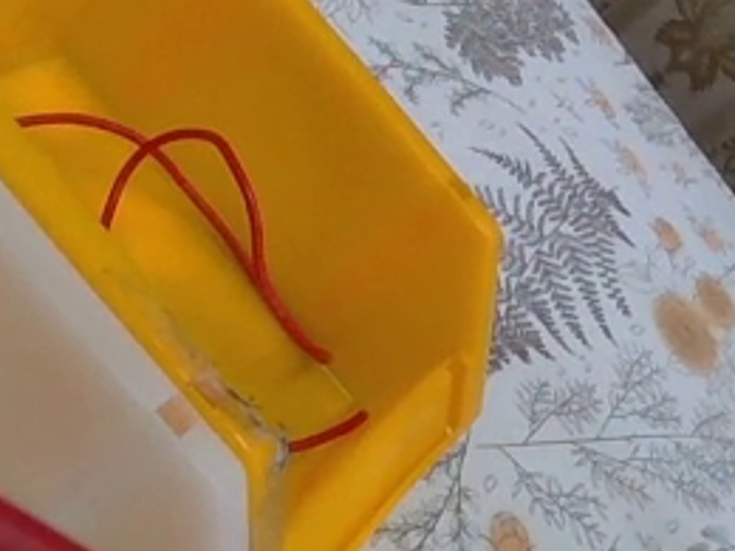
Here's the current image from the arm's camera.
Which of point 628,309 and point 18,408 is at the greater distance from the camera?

point 628,309

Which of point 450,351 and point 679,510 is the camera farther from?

point 679,510

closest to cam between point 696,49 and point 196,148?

point 196,148

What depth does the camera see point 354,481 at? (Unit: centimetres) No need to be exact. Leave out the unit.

28

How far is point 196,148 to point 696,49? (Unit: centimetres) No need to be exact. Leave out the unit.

42

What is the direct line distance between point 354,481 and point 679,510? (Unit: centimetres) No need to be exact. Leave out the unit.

19

